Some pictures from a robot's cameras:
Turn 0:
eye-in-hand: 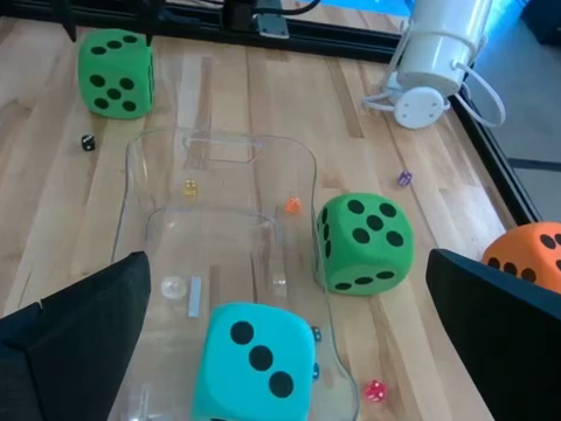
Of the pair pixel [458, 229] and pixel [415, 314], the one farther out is pixel [458, 229].
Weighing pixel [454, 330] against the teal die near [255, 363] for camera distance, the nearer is pixel [454, 330].
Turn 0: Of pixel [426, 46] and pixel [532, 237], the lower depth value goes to pixel [532, 237].
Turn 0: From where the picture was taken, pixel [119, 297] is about 86 millimeters away.
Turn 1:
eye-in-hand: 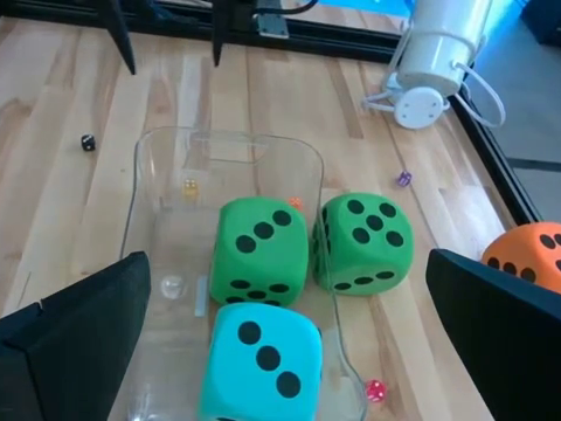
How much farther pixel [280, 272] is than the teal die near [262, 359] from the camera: 46 millimeters.
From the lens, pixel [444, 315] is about 102 millimeters away.
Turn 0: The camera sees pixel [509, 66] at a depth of 2812 millimeters.
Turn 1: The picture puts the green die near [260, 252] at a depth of 309 millimeters.
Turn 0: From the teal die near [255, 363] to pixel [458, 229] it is 342 millimeters.
